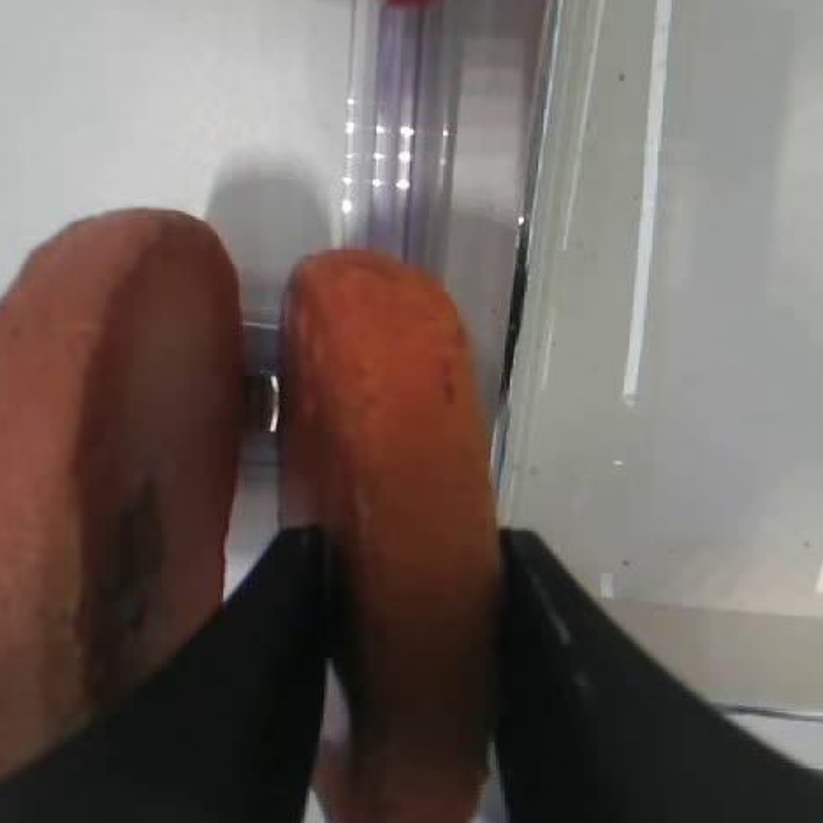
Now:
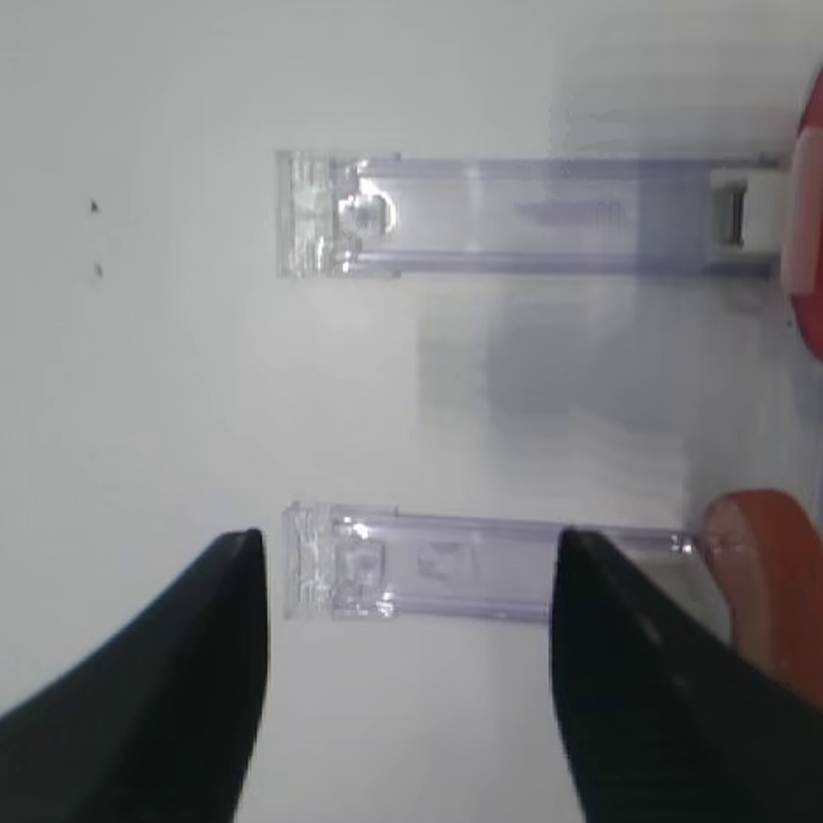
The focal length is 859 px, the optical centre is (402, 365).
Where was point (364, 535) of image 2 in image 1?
out of view
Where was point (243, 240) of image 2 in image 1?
out of view
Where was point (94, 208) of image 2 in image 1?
out of view
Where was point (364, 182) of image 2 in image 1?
out of view
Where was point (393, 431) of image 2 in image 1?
out of view
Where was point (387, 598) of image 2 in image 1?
out of view
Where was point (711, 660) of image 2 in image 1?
on the gripper
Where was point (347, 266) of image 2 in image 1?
out of view
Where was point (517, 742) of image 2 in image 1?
out of view
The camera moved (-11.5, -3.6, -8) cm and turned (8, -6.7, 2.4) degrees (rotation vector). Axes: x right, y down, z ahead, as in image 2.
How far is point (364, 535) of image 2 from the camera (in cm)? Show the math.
Match in image 1: out of view, so can't triangulate
Estimated depth ≈ 28.2 cm
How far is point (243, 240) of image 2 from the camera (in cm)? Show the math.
Match in image 1: out of view, so can't triangulate
Estimated depth ≈ 27.1 cm
